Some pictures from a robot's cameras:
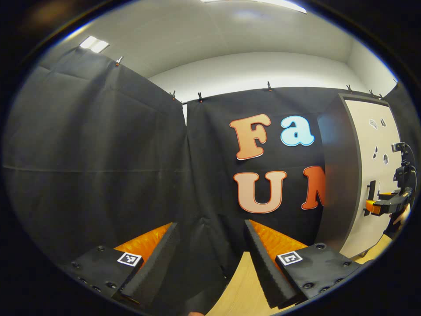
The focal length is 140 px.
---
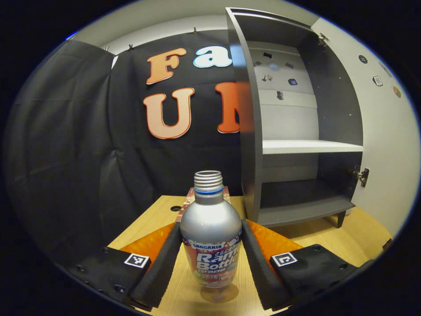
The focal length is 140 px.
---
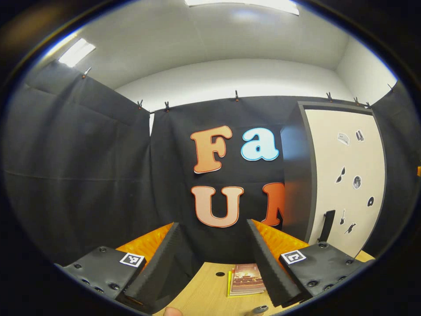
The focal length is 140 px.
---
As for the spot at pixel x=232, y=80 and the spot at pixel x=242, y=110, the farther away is the spot at pixel x=232, y=80.
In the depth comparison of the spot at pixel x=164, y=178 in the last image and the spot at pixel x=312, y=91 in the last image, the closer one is the spot at pixel x=164, y=178 in the last image.
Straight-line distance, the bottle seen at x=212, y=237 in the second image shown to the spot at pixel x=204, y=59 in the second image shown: 92.6 cm.
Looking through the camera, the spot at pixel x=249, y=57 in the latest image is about 150.1 cm away.
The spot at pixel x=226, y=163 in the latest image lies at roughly 85.8 cm from the camera.
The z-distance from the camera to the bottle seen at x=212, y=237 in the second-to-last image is 9.8 cm.
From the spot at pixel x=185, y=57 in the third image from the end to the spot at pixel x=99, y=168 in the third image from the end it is 212.2 cm.
